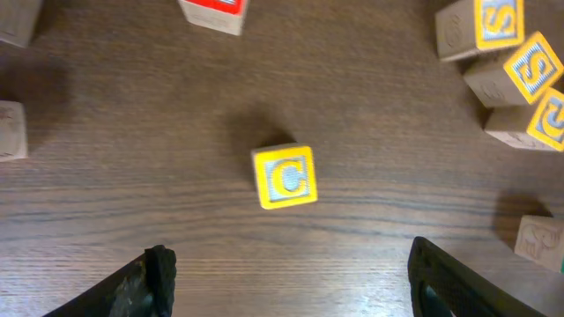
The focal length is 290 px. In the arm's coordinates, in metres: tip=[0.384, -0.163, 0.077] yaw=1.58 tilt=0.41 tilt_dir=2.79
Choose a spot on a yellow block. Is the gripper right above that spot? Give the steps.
Yellow block: pixel (545, 129)
Going straight down, the gripper lands at: (260, 202)
Gap right in the picture ≈ 0.168 m
Gap up in the picture ≈ 0.047 m
Picture right, in the arm's axes = (cos(yaw), sin(yaw)) = (cos(1.58), sin(1.58)) = (-0.009, 1.000)
Picture up, in the arm's axes = (-sin(yaw), cos(yaw)) = (-1.000, -0.009)
Move = gap right · picture right + gap up · picture up = 0.168 · (-0.009, 1.000) + 0.047 · (-1.000, -0.009) = (-0.049, 0.168) m
Goal = tip + move = (0.384, -0.163) + (-0.049, 0.168) = (0.335, 0.005) m
Distance to move = √((-0.049)² + 0.168²) = 0.175 m
Lined up (within 0.02 m)? 0.175 ≥ 0.02, so no
